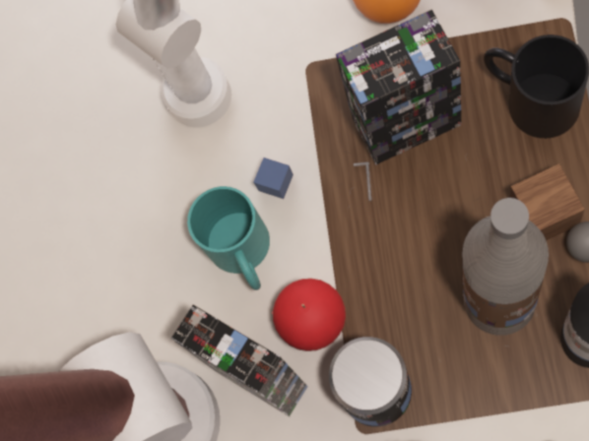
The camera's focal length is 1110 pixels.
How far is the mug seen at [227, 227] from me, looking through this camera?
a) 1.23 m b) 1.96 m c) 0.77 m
a)

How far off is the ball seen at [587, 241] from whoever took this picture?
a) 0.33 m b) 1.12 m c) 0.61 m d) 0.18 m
b)

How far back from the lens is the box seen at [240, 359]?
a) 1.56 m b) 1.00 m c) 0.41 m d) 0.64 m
b)

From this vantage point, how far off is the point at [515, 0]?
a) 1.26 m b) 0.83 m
a)

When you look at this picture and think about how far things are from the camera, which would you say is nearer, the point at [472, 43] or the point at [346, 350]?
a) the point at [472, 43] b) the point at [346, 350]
b)

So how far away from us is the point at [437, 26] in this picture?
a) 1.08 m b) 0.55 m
a)

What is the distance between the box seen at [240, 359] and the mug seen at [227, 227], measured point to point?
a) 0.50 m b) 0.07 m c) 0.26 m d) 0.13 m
c)

